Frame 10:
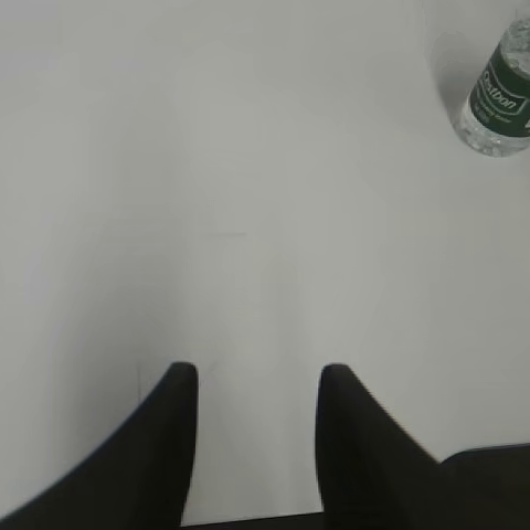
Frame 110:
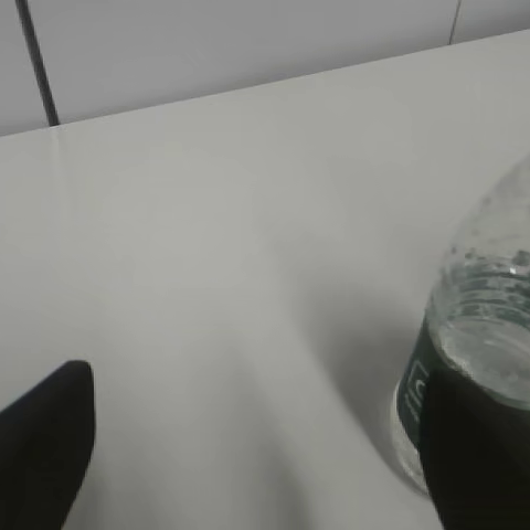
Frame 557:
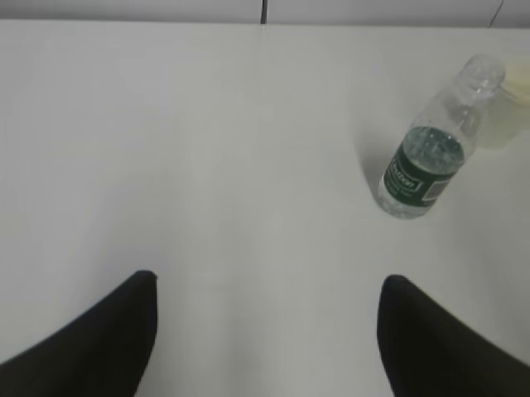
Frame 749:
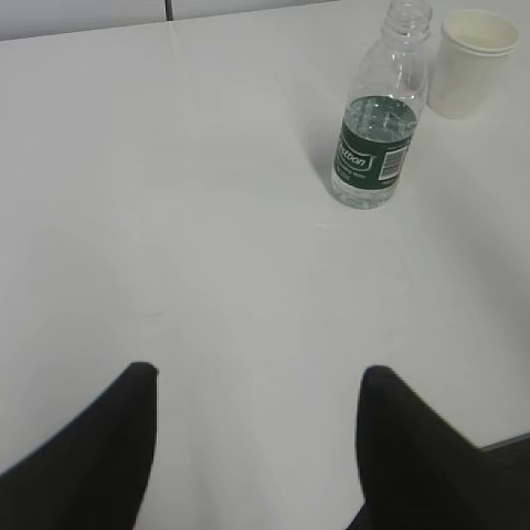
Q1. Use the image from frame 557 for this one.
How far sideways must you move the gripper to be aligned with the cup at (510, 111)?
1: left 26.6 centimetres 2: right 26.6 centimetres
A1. 2

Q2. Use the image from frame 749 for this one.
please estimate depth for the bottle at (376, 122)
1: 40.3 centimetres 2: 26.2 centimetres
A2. 1

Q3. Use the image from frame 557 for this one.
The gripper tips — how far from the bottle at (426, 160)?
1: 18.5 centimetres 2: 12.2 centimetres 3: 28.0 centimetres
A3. 3

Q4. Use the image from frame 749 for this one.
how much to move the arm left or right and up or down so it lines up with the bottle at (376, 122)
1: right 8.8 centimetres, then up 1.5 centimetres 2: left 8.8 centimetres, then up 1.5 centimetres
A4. 1

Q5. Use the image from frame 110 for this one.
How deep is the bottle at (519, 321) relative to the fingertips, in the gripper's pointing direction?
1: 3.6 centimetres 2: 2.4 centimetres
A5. 1

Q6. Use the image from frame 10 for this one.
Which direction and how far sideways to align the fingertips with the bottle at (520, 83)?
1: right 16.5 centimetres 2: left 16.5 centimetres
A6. 1

